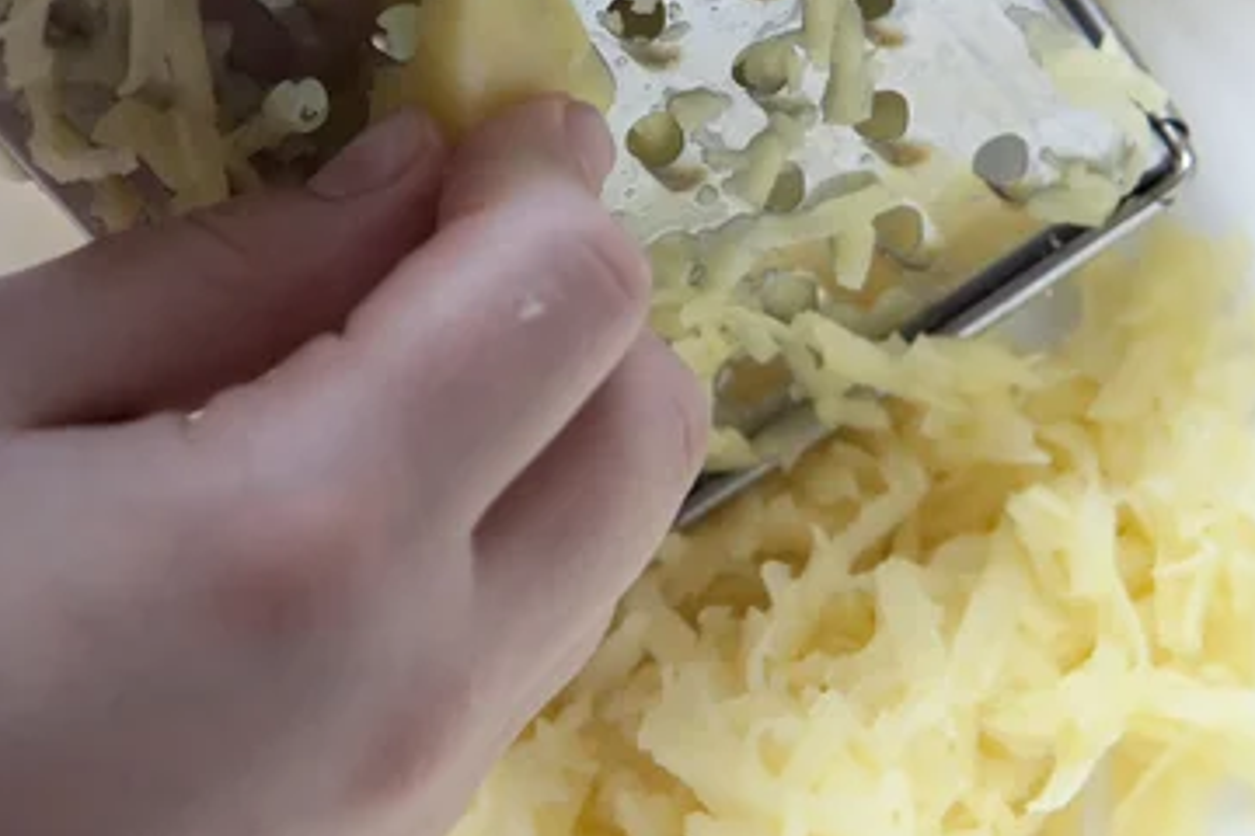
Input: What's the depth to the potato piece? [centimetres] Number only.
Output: 40.6
